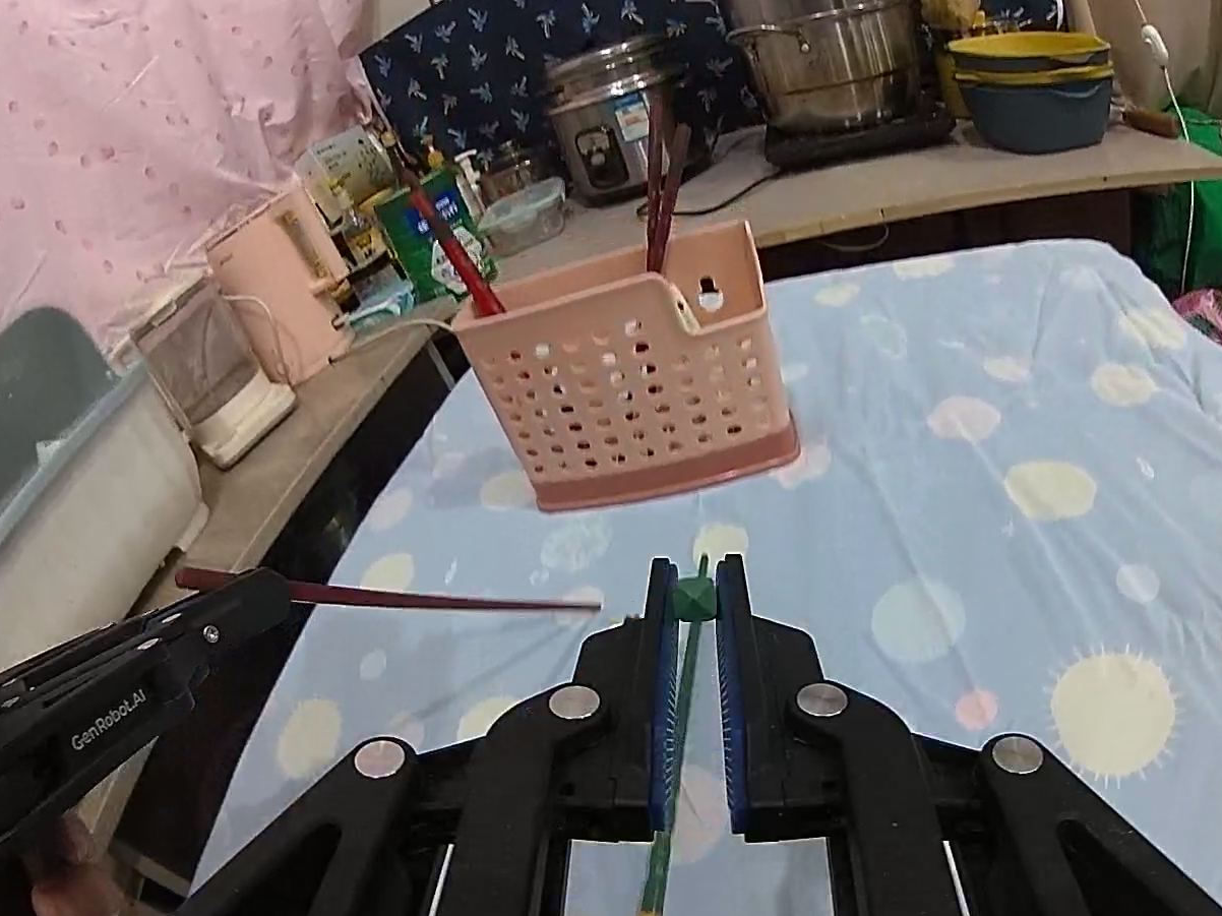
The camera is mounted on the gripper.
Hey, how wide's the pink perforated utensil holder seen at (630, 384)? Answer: about 177 millimetres
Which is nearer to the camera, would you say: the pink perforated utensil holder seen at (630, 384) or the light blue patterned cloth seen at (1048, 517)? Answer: the light blue patterned cloth
